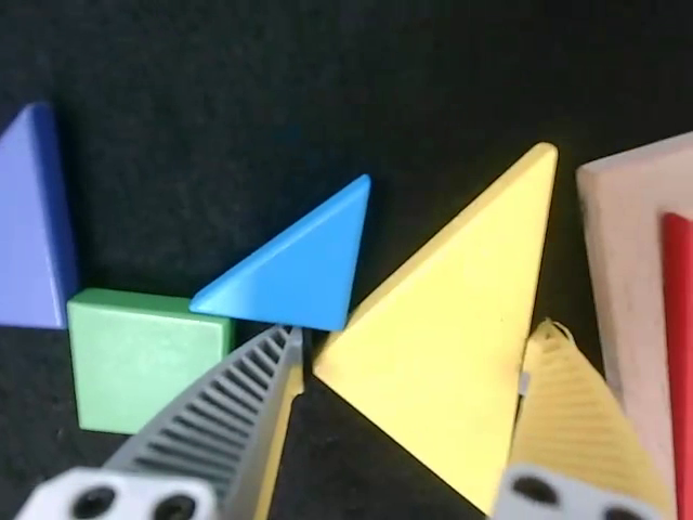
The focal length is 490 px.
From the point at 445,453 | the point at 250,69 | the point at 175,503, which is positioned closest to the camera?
the point at 175,503

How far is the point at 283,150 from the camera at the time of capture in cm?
9.6

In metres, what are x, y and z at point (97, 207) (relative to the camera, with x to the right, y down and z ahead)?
(-0.049, -0.010, 0.102)

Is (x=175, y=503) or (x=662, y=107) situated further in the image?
(x=662, y=107)

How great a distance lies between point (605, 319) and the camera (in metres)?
0.106

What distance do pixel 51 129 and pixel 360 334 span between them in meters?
0.073

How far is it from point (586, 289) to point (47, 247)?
11.2 centimetres

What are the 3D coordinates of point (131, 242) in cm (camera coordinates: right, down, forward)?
(-4.3, -0.2, 10.4)

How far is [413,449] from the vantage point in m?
0.117

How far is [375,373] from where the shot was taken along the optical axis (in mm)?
109

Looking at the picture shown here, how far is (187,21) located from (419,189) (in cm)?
5.3

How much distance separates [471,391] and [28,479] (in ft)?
0.387

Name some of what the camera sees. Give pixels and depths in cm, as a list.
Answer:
- green square (146,351): 10.5 cm
- blue triangle (293,265): 9.7 cm
- large yellow triangle (444,359): 10.8 cm

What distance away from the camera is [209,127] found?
9.5 centimetres

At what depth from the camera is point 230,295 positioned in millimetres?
101

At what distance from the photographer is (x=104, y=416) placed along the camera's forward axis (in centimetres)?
11.2

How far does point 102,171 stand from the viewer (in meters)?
0.099

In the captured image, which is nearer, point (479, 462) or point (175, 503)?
point (175, 503)
